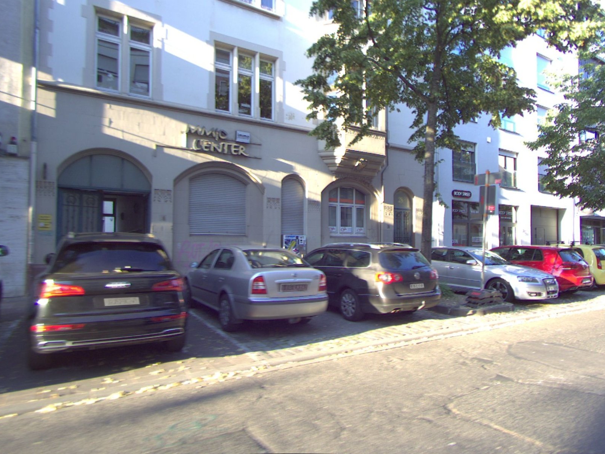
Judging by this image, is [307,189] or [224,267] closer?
[224,267]

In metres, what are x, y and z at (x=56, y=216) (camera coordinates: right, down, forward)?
(-6.65, -0.27, 9.94)

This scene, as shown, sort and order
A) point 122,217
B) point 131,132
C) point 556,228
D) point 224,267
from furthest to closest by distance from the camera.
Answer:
point 556,228 → point 122,217 → point 131,132 → point 224,267

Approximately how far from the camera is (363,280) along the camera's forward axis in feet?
22.6

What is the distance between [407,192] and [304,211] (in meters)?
5.53

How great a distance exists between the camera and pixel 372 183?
612 inches

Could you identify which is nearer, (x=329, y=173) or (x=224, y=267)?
(x=224, y=267)

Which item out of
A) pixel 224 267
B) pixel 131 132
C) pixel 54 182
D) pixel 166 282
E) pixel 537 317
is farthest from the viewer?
pixel 131 132

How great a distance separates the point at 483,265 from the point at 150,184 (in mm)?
9663

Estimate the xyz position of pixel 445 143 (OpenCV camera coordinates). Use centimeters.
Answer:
(423, -237, 1117)

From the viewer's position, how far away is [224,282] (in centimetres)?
641

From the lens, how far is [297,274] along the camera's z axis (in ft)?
19.9

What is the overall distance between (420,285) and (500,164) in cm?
1680

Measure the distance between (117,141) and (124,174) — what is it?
0.92m

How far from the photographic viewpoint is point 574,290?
11.7 metres

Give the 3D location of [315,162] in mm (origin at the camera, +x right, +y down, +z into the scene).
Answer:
(492, -2335, 14051)

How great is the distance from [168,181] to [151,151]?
963 millimetres

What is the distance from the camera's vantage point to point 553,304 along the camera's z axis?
912 centimetres

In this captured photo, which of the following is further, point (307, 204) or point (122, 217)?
point (122, 217)

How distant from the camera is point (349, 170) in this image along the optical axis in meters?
14.7

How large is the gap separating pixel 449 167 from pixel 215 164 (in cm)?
1169

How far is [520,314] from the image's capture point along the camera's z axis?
7979 mm

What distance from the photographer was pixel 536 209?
23090 mm
